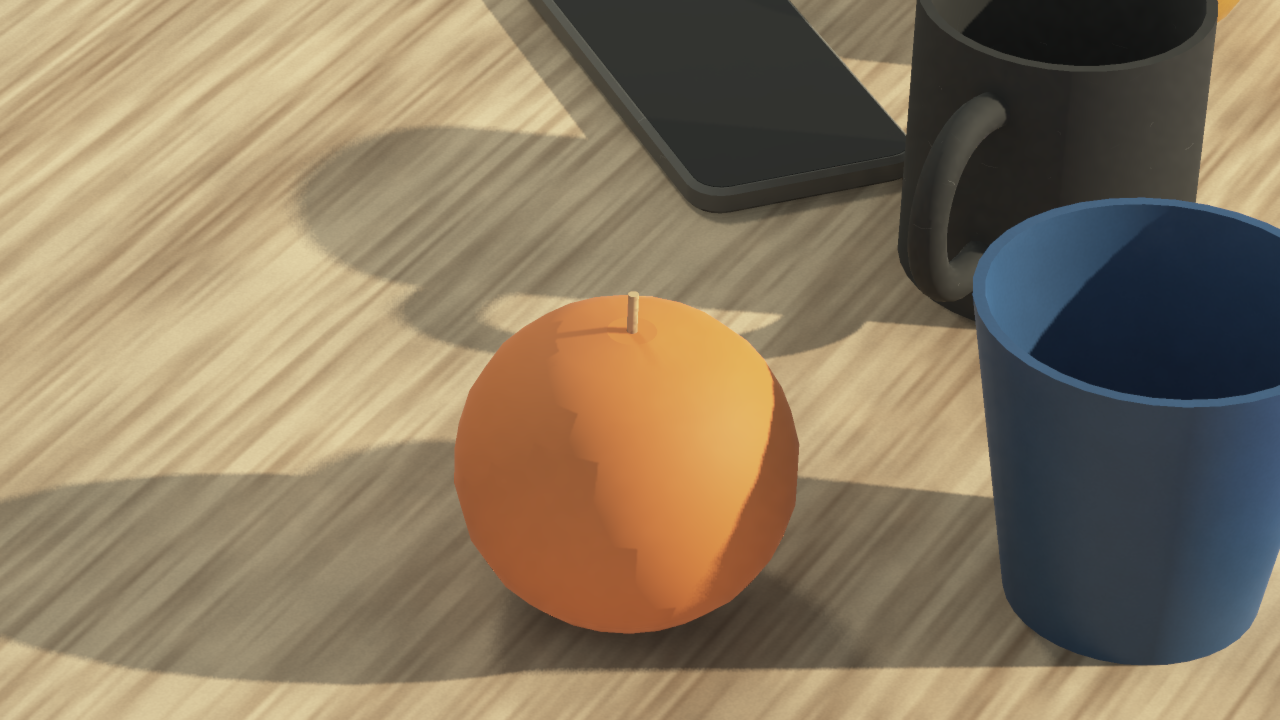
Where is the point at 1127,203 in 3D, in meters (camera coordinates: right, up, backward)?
(0.117, 0.038, -1.121)

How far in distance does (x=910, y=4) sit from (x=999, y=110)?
0.618 ft

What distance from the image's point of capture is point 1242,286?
112.2 centimetres

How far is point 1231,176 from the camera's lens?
1.294 metres

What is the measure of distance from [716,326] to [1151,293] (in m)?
0.112

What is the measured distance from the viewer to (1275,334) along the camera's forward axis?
1.118m

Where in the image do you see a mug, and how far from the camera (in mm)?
(1043, 119), 1188 mm

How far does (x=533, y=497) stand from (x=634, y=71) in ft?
0.889

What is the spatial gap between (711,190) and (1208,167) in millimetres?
143

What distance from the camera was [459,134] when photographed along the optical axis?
1.299 meters

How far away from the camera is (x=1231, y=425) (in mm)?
1055

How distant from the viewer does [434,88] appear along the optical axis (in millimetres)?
1319

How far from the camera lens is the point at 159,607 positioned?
1.113 meters

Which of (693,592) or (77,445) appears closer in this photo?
(693,592)

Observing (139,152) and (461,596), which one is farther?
(139,152)

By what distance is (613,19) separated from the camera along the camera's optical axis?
133.9cm

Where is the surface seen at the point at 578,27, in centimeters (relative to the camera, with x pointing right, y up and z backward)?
(-1.8, 9.5, -133.4)

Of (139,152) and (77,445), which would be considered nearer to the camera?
(77,445)
